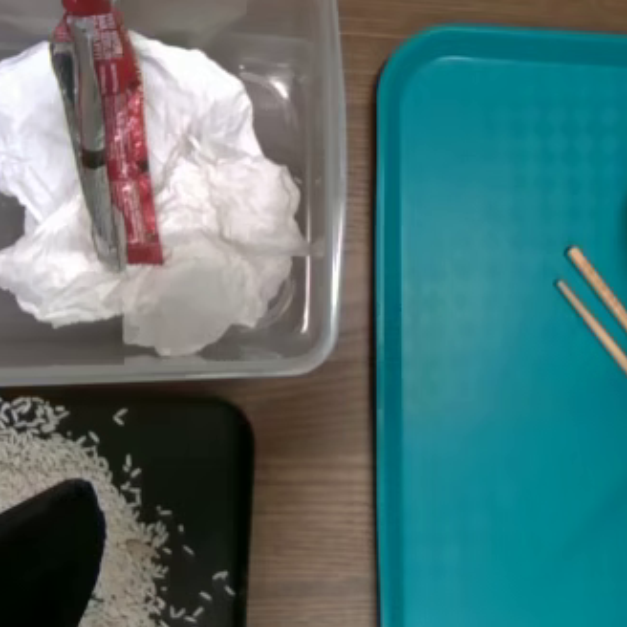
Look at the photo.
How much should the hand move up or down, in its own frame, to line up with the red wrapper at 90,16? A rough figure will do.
up 6 cm
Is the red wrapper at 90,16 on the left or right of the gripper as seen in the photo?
left
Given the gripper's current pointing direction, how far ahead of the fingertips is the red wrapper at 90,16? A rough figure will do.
20 cm
